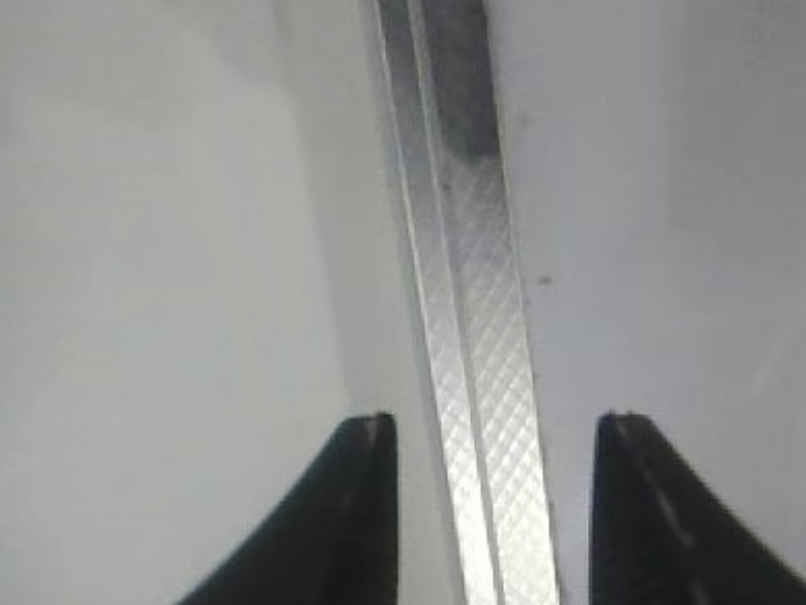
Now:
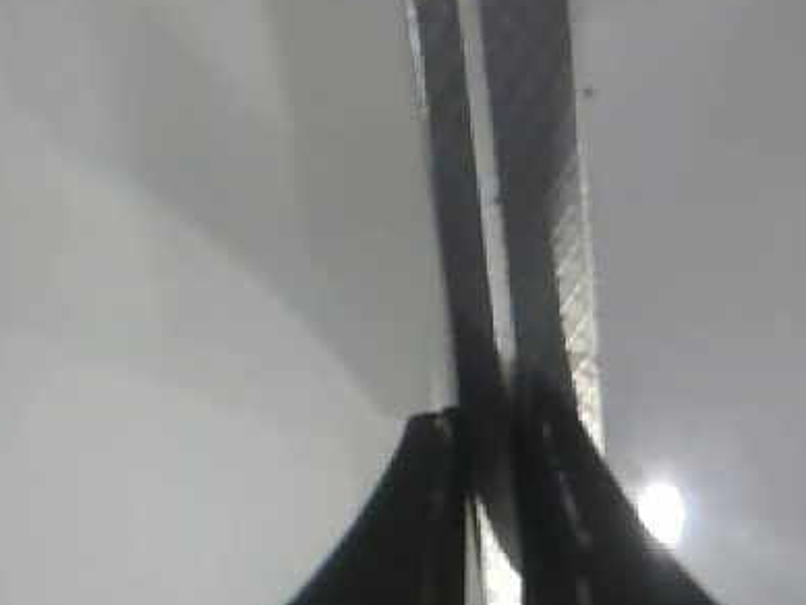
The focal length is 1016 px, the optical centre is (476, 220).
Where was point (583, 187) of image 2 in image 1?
out of view
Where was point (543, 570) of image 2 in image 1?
on the gripper
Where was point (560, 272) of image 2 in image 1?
out of view
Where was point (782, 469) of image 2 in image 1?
[655, 123]
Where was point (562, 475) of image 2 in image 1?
on the gripper
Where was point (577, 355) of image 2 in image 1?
[490, 14]
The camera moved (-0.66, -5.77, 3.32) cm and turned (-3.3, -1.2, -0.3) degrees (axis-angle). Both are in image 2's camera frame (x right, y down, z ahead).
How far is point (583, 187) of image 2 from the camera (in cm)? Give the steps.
Match in image 1: out of view, so can't triangulate
Depth: about 11.6 cm
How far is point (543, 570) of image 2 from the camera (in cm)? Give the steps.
Match in image 1: it moves with the camera, so can't triangulate
Depth: about 9.0 cm
